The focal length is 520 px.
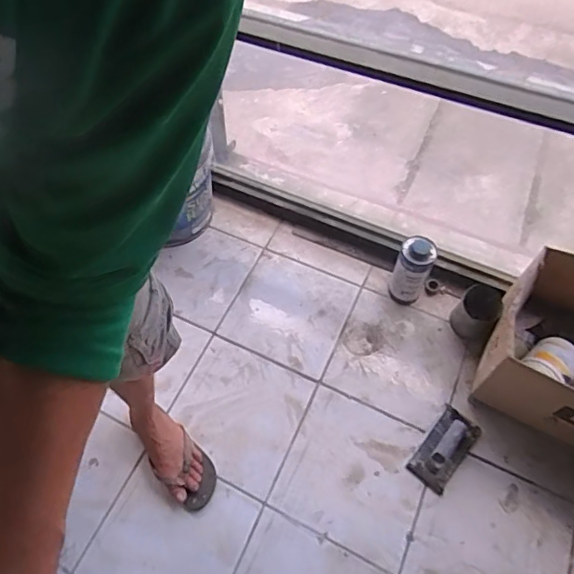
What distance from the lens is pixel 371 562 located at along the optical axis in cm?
114.3

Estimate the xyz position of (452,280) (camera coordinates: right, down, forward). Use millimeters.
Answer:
(457, -22, 1486)

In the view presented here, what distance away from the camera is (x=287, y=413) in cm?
129.9

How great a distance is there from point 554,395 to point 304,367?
55.6 centimetres

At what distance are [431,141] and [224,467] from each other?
78.08 inches

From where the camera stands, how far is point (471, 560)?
114.9 cm

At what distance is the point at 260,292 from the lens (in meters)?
1.486

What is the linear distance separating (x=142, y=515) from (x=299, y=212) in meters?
0.920

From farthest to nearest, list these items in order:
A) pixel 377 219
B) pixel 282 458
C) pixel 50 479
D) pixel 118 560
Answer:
pixel 377 219 > pixel 282 458 > pixel 118 560 > pixel 50 479

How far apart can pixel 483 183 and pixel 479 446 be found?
4.991ft

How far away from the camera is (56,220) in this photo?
0.268 metres

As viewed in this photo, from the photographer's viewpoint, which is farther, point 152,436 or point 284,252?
point 284,252

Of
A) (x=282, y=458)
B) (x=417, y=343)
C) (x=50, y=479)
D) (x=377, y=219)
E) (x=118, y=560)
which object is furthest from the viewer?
(x=377, y=219)

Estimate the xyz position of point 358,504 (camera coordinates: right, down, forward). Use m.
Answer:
(0.153, 0.469, 1.199)

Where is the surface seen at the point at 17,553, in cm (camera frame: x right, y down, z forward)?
(-17.6, 17.1, 34.3)

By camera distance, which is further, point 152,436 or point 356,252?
point 356,252

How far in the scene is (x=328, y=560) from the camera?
1.142 m

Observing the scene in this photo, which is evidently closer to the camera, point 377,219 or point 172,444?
point 172,444

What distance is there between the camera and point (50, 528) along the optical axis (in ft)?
1.154

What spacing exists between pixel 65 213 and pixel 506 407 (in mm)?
1151

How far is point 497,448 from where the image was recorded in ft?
4.128

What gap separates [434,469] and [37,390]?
3.455 feet

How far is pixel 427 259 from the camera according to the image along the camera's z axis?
1301 millimetres
